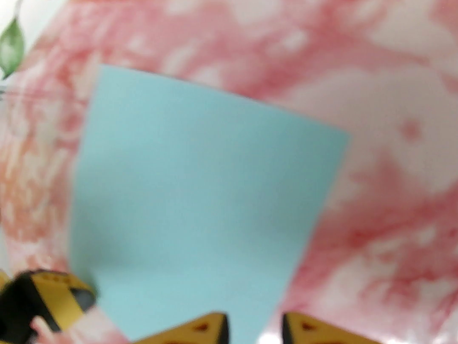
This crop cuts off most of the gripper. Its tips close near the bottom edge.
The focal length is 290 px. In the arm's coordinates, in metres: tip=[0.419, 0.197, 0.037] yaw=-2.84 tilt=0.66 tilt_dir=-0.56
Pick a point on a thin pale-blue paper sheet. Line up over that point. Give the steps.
Thin pale-blue paper sheet: at (201, 189)
Spot straight below the gripper: (298, 297)
Error right in the picture ≈ -0.051 m
Error up in the picture ≈ 0.051 m
Picture right, in the arm's axes = (cos(yaw), sin(yaw)) = (cos(-2.84), sin(-2.84)) = (-0.955, -0.297)
Picture up, in the arm's axes = (-sin(yaw), cos(yaw)) = (0.297, -0.955)
Move = error right * picture right + error up * picture up = -0.051 * (-0.955, -0.297) + 0.051 * (0.297, -0.955) = (0.064, -0.034) m
Target = tip + move = (0.419, 0.197) + (0.064, -0.034) = (0.483, 0.163) m
Length of the move = sqrt(0.064^2 + (-0.034)^2) = 0.072 m
Lined up to begin with (within 0.02 m)? 0.072 >= 0.02, so no
